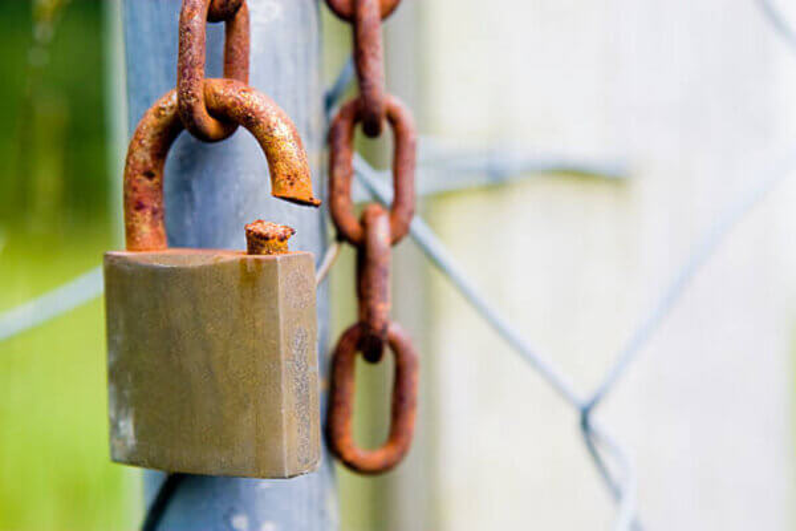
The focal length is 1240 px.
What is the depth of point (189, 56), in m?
0.216
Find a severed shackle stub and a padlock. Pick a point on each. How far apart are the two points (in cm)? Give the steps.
Severed shackle stub: pixel (267, 238), depth ≈ 21.8 cm
Padlock: pixel (212, 319), depth ≈ 22.3 cm
Offset in the image plane ≈ 1.8 cm
Depth offset = 22.3 - 21.8 = 0.5 cm
Distance = √(offset in the image plane² + depth offset²) = √(1.8² + 0.5²) = 1.9 cm
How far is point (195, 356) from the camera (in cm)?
22.5
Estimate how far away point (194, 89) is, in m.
0.217
